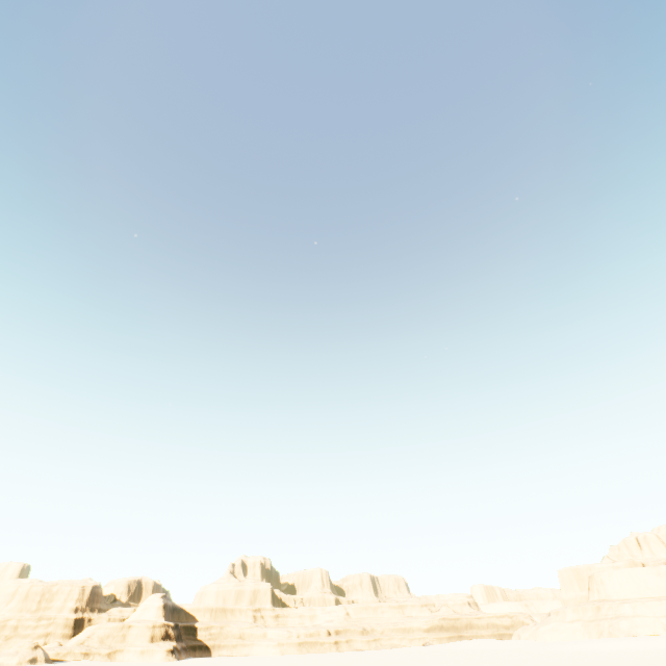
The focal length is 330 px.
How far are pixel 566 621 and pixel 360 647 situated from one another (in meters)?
40.7

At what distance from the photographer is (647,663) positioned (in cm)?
2698

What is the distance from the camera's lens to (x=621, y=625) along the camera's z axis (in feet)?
167

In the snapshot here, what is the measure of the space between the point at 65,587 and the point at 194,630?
99.4 feet

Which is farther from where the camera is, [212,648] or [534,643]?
[212,648]

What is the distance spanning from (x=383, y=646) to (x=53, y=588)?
72.1 m

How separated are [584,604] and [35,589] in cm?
10835

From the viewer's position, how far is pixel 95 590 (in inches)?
2960

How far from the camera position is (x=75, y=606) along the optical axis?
7050 centimetres

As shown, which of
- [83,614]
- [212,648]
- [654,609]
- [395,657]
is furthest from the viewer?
[83,614]

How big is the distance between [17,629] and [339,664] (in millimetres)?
70399

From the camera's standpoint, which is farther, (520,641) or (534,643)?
(520,641)

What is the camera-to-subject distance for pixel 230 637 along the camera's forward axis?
229 ft

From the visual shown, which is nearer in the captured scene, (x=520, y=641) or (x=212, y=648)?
(x=520, y=641)

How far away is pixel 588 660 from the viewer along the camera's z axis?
31.5m

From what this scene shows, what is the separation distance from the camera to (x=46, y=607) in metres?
68.9

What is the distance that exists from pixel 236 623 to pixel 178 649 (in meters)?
18.5

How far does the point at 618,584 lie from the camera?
195 feet

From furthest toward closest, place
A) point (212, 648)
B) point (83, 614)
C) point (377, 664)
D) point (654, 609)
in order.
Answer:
point (83, 614) → point (212, 648) → point (654, 609) → point (377, 664)

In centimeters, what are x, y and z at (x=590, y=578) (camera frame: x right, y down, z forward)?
(4863, 4627, 6288)

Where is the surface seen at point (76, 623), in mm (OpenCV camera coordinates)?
(-52766, 59830, 68500)

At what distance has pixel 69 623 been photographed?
221 ft

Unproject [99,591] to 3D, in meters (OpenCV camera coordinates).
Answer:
(-53.49, 59.21, 76.25)
